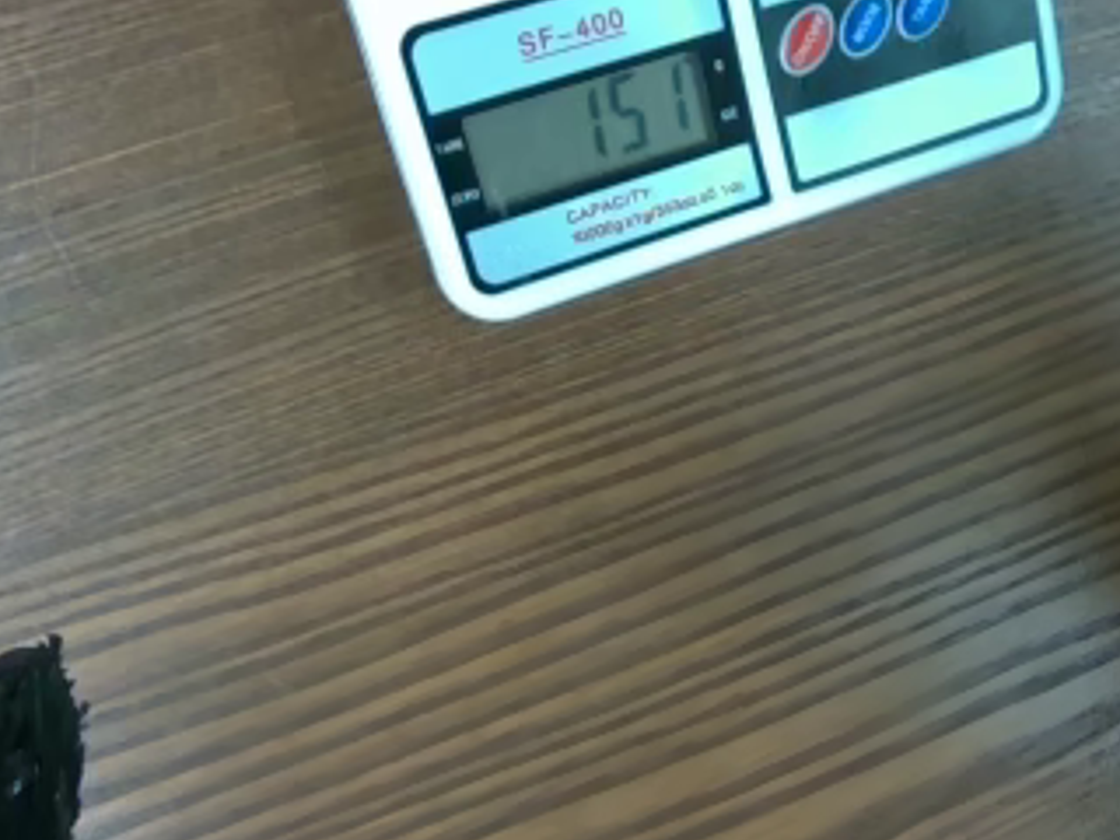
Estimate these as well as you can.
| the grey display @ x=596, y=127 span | 5.0 cm |
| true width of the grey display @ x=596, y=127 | 2.0 cm |
